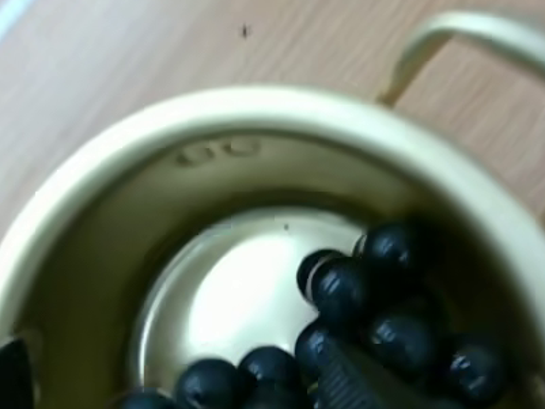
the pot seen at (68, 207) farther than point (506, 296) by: 2.5 centimetres.
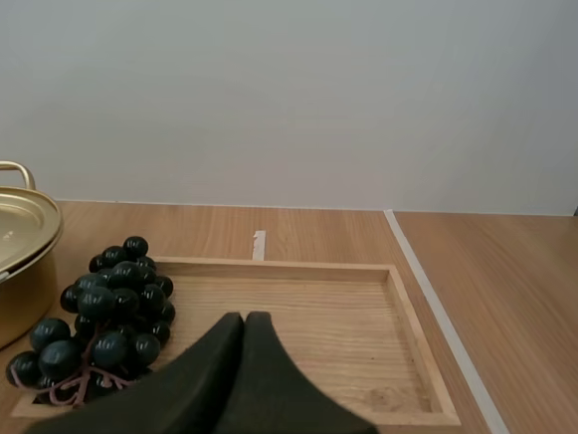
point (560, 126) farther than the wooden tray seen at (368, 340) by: 16.0 centimetres.
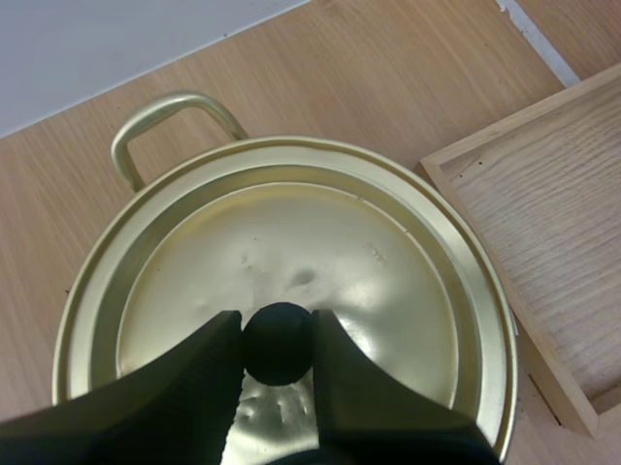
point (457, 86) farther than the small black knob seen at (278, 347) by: 13.1 centimetres.
